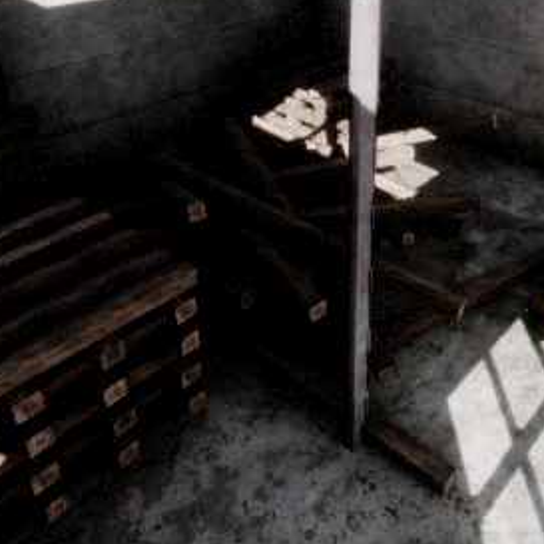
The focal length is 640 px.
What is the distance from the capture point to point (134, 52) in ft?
41.7

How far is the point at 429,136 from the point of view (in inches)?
405

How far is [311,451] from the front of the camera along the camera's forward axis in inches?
312

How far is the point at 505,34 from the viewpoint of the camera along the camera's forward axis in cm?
1197

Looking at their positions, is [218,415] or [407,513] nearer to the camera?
[407,513]

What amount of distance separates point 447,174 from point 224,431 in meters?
7.39

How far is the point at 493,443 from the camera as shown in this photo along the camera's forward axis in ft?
25.4

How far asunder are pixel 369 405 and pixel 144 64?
27.6ft

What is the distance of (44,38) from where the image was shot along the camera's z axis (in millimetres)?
11414

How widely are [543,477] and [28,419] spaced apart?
5.35m

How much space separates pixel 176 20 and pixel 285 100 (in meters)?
2.82

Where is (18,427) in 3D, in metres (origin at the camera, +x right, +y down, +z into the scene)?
(-2.25, 1.31, 6.75)

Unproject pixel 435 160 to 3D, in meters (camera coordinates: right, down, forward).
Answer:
(3.62, -2.47, 13.51)

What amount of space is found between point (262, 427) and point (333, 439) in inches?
34.3

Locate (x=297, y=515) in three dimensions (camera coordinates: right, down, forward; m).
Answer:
(0.35, 2.40, 7.33)

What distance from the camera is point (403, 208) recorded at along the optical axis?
31.5ft

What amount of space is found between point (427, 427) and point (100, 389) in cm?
373

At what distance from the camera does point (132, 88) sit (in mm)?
13058

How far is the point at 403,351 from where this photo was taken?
9.02m

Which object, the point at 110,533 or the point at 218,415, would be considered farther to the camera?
the point at 218,415
